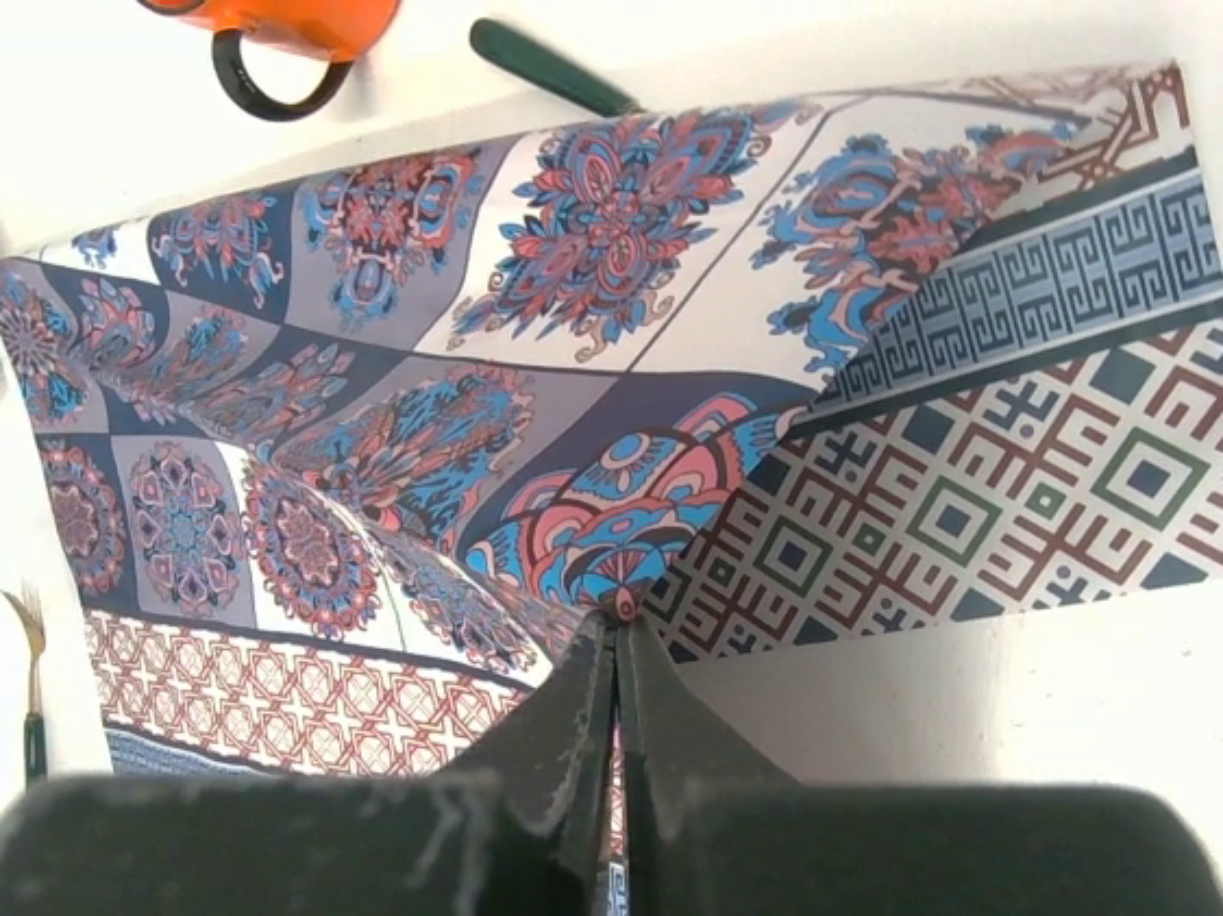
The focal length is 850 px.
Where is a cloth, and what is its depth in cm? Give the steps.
Location: (401, 379)
Edge pixels: (571, 127), (695, 659)
Size in the image = √((695 - 571)² + (659 - 127)²) = 546 px
Real size ≈ 21.4 cm
Distance = focal length · real size / size in the image = 850 · 21.4 / 546 = 33.3 cm
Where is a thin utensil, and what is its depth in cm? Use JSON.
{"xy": [29, 608], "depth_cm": 62.2}
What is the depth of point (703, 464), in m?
0.221
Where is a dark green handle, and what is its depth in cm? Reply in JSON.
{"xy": [508, 48], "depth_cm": 34.1}
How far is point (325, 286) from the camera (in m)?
0.365
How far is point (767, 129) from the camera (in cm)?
26.4
